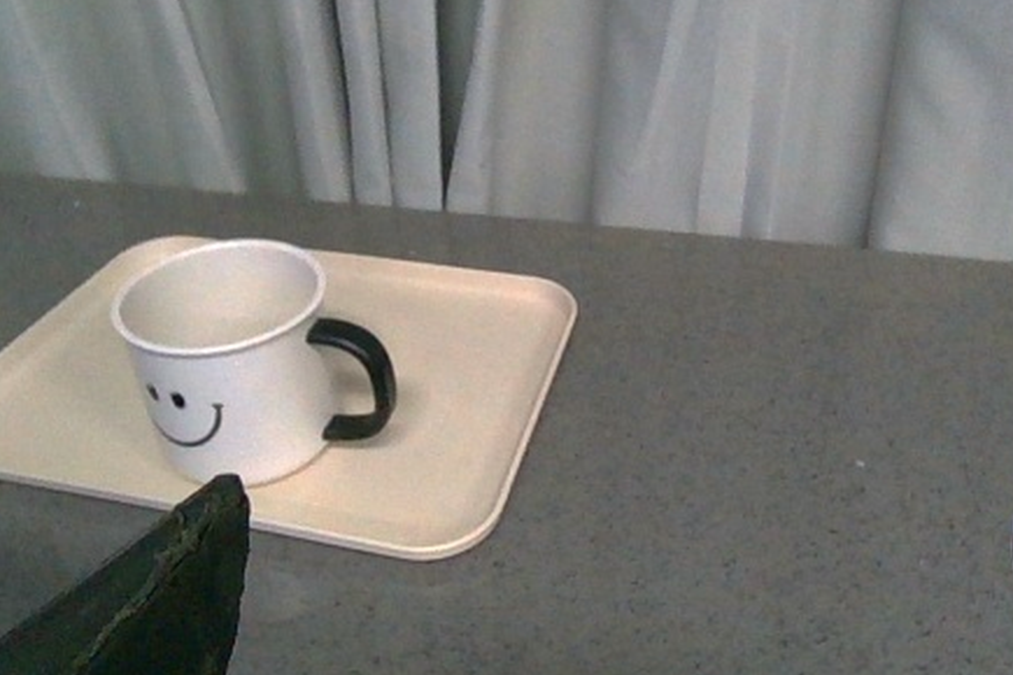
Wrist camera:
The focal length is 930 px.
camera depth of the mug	15.8 inches.
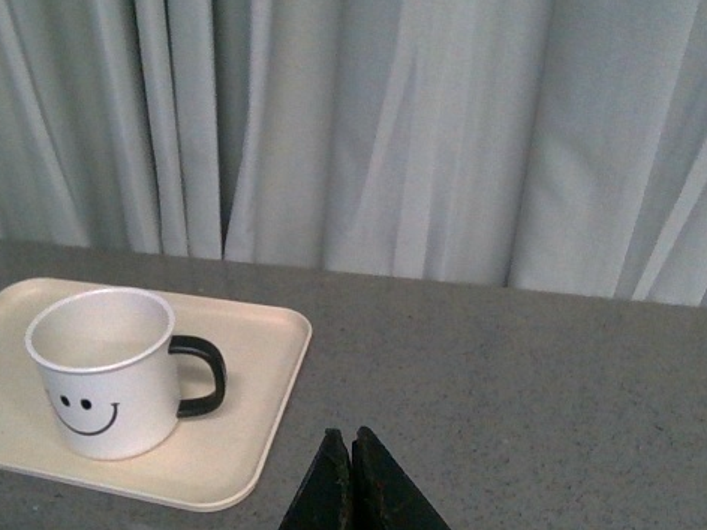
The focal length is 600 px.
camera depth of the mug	17.7 inches.
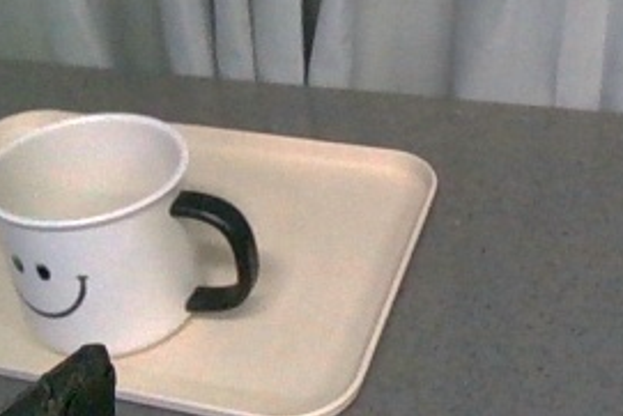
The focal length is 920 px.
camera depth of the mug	16.3 inches.
